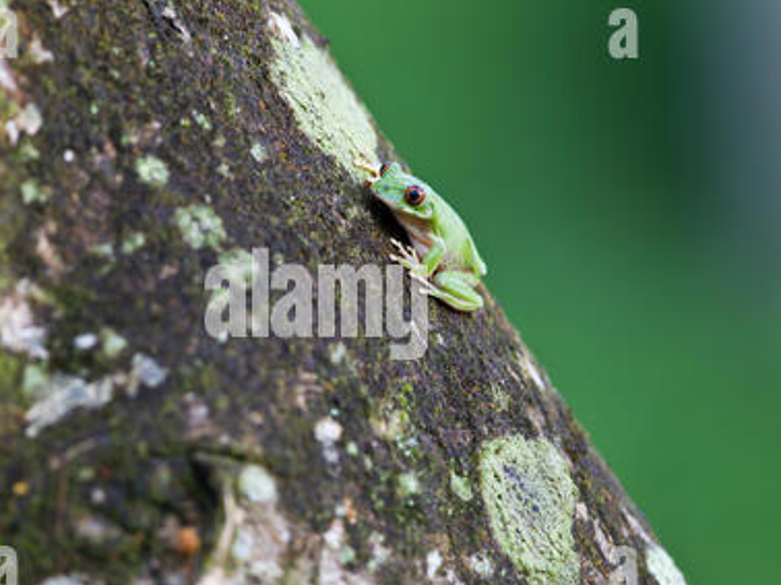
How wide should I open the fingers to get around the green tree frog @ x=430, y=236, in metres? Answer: About 0.019 metres.
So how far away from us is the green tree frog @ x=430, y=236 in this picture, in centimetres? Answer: 35.2 centimetres.
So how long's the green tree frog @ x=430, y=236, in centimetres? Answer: Roughly 4.2 centimetres.
